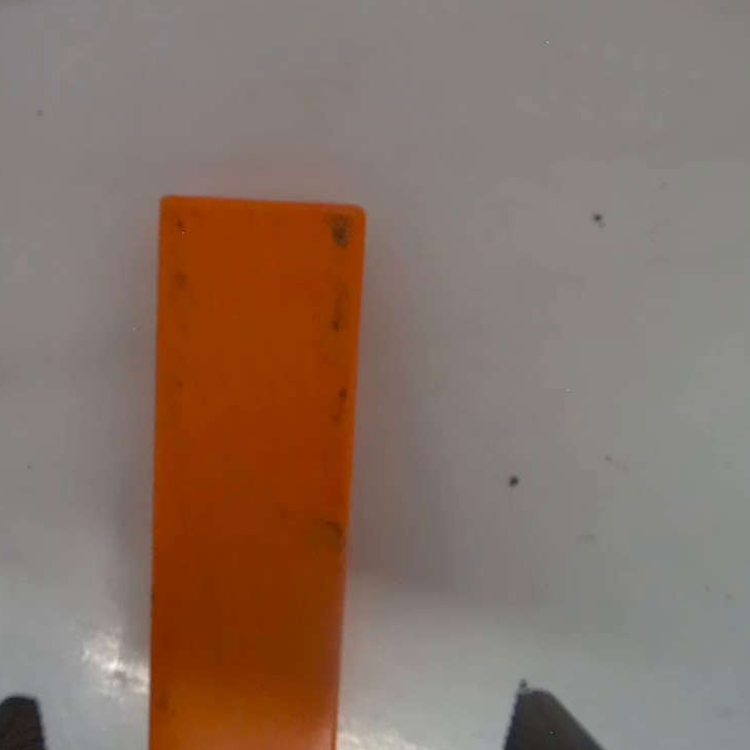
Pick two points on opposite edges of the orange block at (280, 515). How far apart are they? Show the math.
True size: about 2.8 cm
Edges: (155, 509), (348, 519)
Size in pixels = sqrt((348 - 155)^2 + (519 - 509)^2) = 193 px
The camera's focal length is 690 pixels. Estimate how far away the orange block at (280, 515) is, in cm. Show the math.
Distance from the camera = focal length * true size / size in pixels = 690 * 2.8 / 193 = 10.0 cm
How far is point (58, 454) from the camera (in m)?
0.115
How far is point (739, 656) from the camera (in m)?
0.112
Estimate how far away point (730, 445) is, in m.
0.109
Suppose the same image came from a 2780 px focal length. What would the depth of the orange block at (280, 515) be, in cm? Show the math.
Distance from the camera = focal length * true size / size in pixels = 2780 * 2.8 / 193 = 40.3 cm
